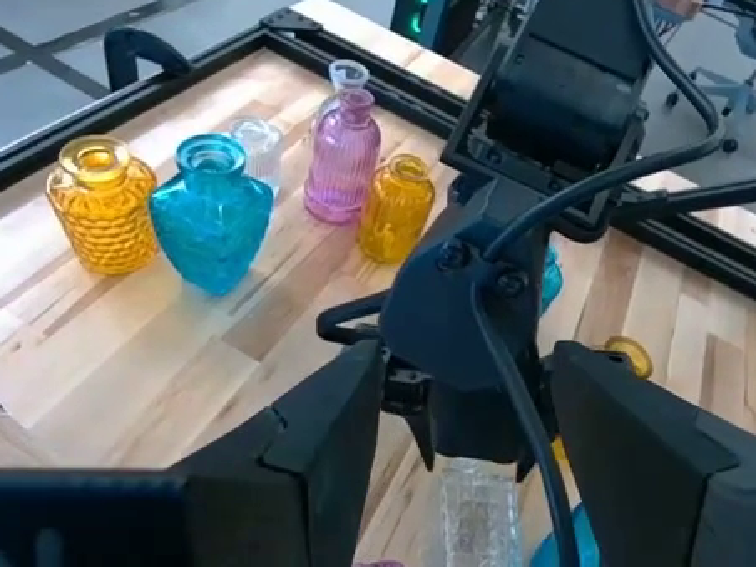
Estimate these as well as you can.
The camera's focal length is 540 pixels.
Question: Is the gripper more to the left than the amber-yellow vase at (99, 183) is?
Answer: No.

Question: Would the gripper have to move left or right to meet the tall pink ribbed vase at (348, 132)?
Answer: Left.

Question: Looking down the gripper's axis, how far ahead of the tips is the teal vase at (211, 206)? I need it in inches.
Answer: ~10.9 inches.

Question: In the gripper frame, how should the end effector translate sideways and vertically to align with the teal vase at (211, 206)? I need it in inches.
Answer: 6.4 inches to the left, 1.3 inches down.

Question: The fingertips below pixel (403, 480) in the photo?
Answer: No.

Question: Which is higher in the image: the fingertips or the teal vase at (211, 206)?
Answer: The teal vase at (211, 206).

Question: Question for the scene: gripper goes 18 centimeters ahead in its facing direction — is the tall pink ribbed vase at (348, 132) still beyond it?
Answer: Yes.

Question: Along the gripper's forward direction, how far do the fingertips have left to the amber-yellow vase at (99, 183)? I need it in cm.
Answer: ~28.0 centimeters.

